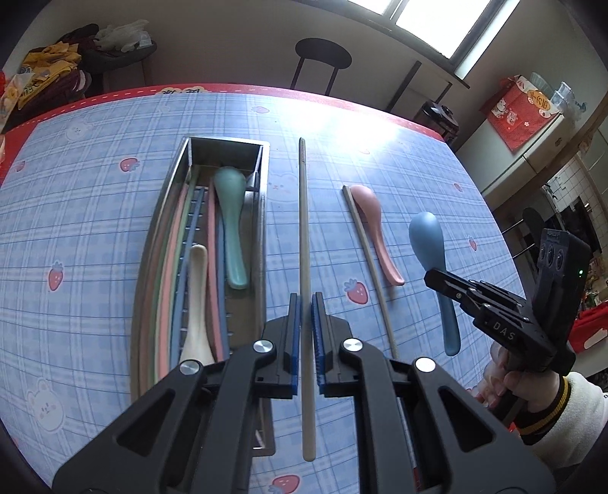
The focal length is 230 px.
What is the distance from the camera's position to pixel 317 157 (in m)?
0.317

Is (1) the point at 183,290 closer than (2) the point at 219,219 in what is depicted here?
Yes

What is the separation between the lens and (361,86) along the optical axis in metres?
1.094

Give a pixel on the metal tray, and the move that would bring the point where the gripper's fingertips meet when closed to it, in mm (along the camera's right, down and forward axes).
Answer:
(262, 235), offset (-33, -41, 53)

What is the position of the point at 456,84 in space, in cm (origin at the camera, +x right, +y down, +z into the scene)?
(105.6, -110.1, 107.5)

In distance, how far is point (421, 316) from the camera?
0.246m

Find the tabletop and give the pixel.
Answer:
[95,212]

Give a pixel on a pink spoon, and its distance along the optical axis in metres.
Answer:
[374,228], 0.272 metres

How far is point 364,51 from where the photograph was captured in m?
0.879

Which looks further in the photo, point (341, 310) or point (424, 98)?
point (424, 98)

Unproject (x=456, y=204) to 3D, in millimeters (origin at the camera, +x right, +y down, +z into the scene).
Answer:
(310, -82, 402)

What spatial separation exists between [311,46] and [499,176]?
1.513 metres

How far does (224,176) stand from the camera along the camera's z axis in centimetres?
22.2

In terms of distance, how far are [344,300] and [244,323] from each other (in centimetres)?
10.0

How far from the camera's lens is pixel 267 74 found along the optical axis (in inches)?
35.72

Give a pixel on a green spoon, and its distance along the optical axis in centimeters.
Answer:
(231, 224), 21.6 centimeters

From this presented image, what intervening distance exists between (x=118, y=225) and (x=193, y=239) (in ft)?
0.286

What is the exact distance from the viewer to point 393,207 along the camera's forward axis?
0.318m

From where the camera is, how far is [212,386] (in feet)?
0.203

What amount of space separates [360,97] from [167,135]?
1.278m

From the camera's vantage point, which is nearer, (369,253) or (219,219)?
(219,219)

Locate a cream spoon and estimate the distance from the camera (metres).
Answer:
[197,304], 0.174 metres
